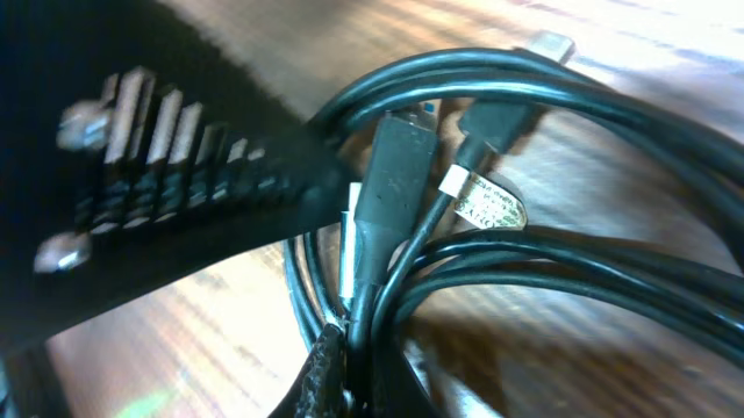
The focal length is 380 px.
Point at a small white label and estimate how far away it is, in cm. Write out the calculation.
Position in the image: (486, 204)
Endpoints: (483, 228), (503, 188)
Size in pixels = sqrt((503 - 483)**2 + (228 - 188)**2) = 45 px
Physical size ~ 1.0 cm
Depth = focal length * physical size / size in pixels = 380 * 1.0 / 45 = 8.4 cm
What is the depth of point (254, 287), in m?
0.14
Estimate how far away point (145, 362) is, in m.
0.20
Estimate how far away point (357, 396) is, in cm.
7.9
